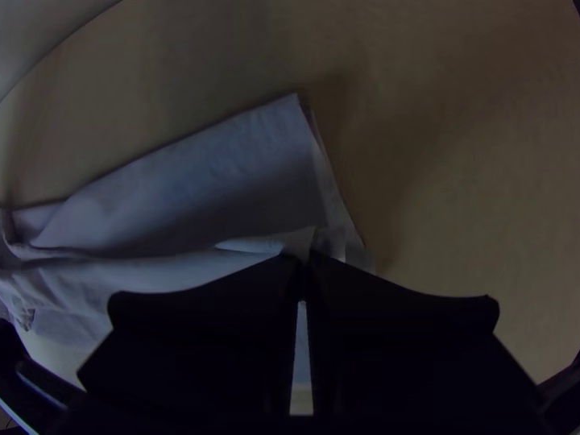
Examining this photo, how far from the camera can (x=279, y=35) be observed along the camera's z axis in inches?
6.30

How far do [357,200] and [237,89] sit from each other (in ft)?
0.358

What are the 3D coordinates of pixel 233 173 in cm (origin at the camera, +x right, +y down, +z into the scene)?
(-3.4, -2.6, 16.3)

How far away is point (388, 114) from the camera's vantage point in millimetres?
159

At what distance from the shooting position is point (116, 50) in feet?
0.596

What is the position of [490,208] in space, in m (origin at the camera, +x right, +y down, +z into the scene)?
(0.139, -0.002, 0.157)

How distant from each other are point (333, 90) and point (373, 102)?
2.7 cm

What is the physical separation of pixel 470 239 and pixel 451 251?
1.7 centimetres

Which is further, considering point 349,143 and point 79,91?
point 79,91

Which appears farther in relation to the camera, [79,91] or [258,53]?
[79,91]

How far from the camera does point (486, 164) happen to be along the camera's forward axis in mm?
153

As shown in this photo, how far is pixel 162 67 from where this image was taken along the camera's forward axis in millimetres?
177

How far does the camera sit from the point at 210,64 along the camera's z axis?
0.561 ft

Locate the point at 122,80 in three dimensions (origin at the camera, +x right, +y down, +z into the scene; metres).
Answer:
(-0.147, -0.112, 0.185)

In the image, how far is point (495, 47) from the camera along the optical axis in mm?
134

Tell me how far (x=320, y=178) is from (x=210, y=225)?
0.249ft

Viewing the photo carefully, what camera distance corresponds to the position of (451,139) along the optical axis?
154mm

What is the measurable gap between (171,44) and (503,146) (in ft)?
0.861

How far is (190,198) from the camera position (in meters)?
0.171

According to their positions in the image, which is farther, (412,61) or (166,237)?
(166,237)

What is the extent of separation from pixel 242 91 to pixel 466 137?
156 mm
